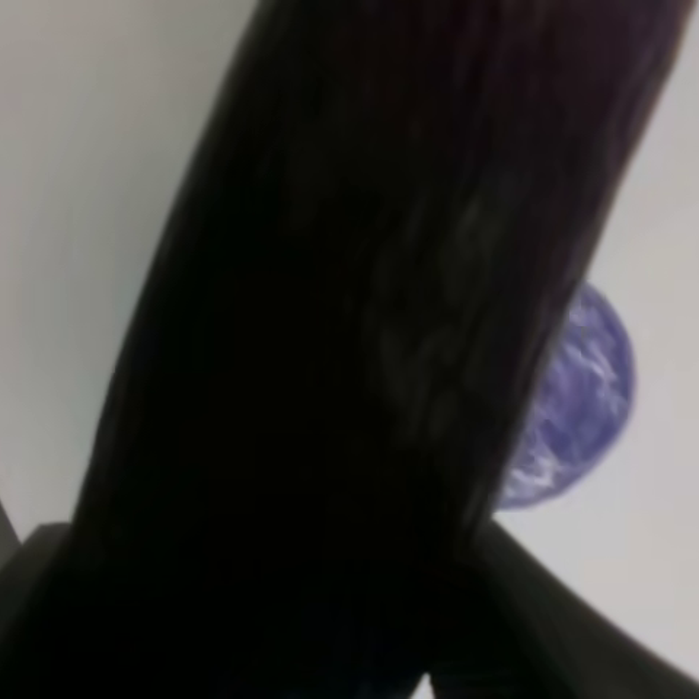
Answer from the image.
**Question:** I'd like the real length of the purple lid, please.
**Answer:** That's around 48 mm.

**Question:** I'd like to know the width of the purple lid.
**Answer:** Probably around 23 mm.

